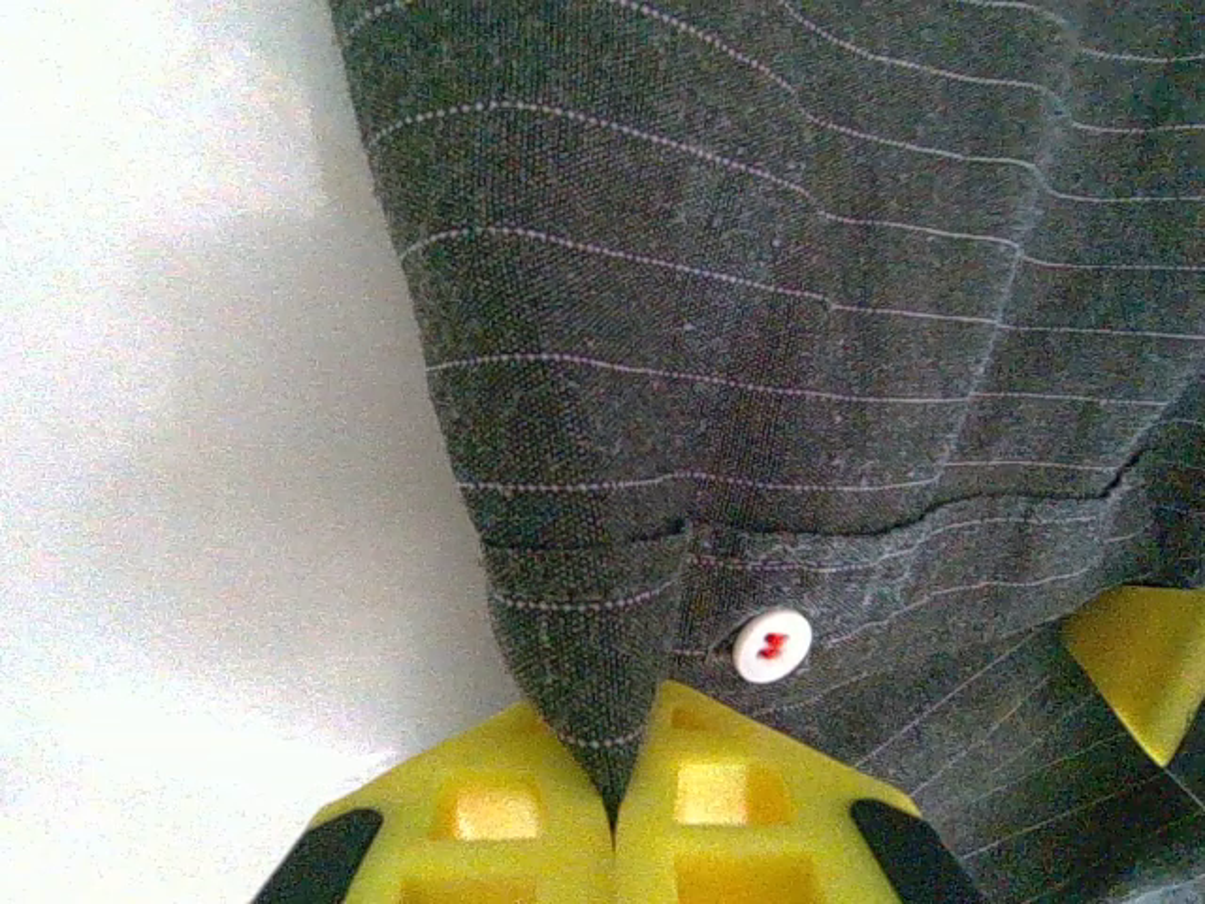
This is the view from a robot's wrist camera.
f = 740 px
* **the white button at column 772, row 648 grip opening (inches):** 0.5
* **the striped cloth at column 810, row 300 depth (from camera) (inches):** 4.2
